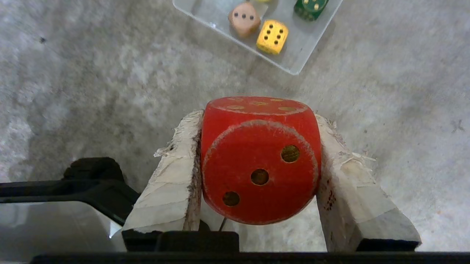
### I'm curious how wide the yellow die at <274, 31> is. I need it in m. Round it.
Close to 0.05 m.

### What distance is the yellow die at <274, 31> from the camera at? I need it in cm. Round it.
Estimated at 45 cm.

